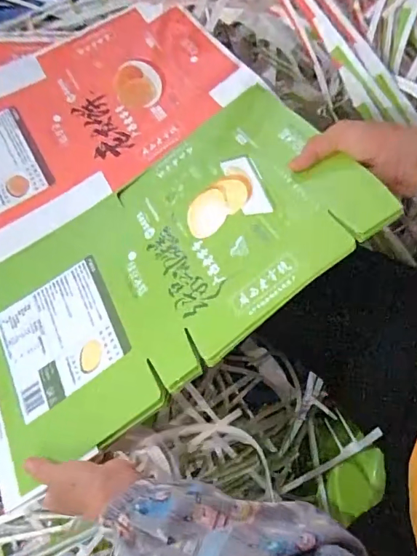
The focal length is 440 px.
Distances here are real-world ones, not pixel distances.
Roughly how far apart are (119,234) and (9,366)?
205 mm

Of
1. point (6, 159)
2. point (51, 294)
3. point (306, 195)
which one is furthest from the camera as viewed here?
point (6, 159)

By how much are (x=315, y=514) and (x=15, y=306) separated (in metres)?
0.424

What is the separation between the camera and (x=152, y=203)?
1.822 feet

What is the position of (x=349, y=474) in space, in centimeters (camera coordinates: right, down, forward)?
(17.6, 24.7, 52.5)

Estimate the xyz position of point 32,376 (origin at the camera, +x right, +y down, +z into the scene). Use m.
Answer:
(-0.200, 0.114, 0.493)

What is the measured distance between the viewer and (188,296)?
0.452 metres

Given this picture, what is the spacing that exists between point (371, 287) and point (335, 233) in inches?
7.26

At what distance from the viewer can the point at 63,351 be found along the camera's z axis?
49.8 centimetres

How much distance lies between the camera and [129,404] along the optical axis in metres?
0.428

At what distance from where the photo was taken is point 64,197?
2.060ft

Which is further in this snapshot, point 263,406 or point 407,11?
point 263,406

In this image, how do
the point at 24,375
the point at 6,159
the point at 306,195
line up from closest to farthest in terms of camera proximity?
the point at 306,195 < the point at 24,375 < the point at 6,159

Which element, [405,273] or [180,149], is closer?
[405,273]

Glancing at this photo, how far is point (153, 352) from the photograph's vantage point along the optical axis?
1.443ft

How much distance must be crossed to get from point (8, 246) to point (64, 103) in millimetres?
238

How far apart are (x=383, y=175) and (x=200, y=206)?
0.617ft

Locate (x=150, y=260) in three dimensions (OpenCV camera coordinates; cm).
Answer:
(-6.7, -1.6, 51.2)

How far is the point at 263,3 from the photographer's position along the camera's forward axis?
0.627m

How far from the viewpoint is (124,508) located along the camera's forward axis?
1.104 feet

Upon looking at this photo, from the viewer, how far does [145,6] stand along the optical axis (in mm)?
770

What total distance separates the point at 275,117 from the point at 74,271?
11.70 inches
